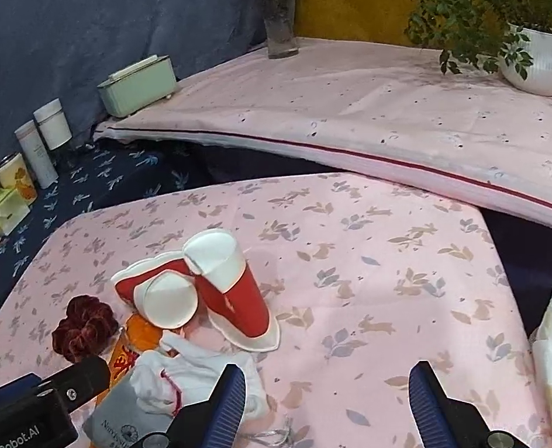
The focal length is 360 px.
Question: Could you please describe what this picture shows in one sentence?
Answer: A gripper with dark fingers reaches over a table covered in a pink leaf-patterned cloth, where red-and-white cups, a dark red fuzzy item, an orange wrapper and crumpled white material are gathered on the left, with a cloth-covered ledge and a potted plant behind.

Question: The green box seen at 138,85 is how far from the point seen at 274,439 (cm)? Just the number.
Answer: 87.7

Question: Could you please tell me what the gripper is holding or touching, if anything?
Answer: The gripper's fingers are open and it does not appear to be holding anything, though it is close to the crumpled white material.

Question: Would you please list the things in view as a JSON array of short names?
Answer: ["red-and-white cups", "dark red fuzzy item", "orange wrapper", "crumpled white material", "pink leaf-patterned cloth", "pale green box", "white-topped containers", "glass vase", "potted plant", "gripper fingers"]

